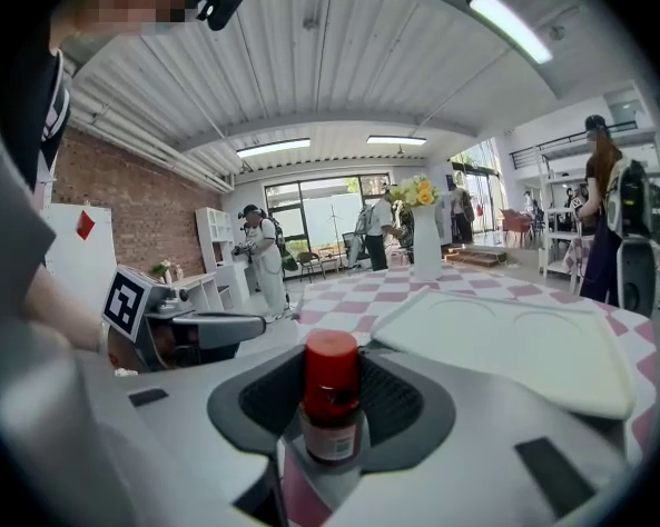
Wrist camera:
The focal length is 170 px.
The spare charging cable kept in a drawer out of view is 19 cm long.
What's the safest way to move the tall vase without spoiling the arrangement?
Hold the vase upright around its body and lift it slowly so the flowers don't tip out.
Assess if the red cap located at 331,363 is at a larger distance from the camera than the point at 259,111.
no
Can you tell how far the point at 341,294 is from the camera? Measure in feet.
approximately 1.7 ft
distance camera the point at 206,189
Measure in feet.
approximately 10.6 ft
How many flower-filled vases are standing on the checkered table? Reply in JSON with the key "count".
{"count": 1}
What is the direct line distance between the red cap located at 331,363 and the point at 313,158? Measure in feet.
approximately 15.1 ft
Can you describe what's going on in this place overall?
This is a bright room with a brick wall, a white ribbed ceiling and large windows, where several people wearing backpacks are standing at different spots. In the foreground, a gripper holds a small container over a table with a checkered covering.
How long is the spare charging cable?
The spare charging cable is 19 cm long.
